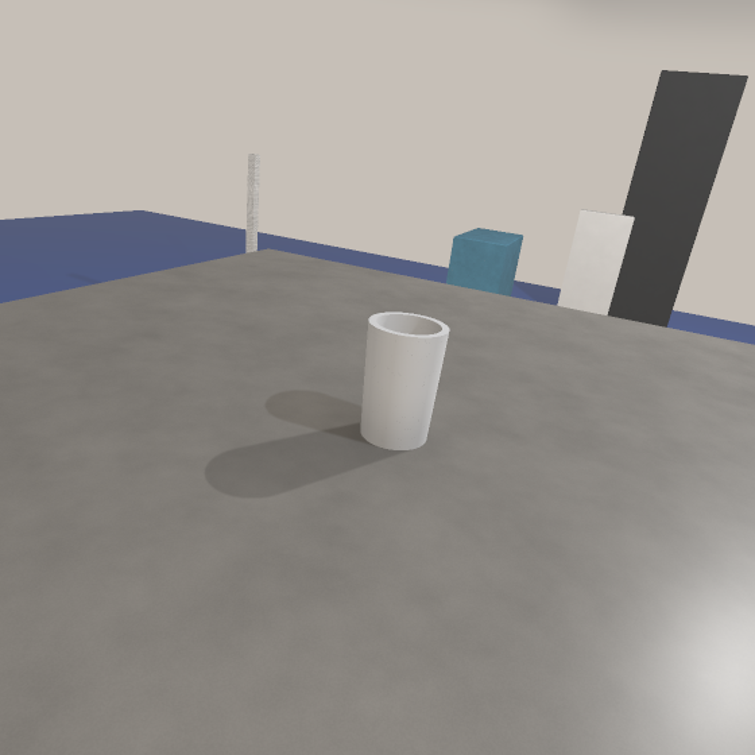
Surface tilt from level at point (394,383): 88°
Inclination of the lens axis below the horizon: 22°
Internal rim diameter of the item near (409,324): 4.2 cm
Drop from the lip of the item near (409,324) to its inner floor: 7.4 cm
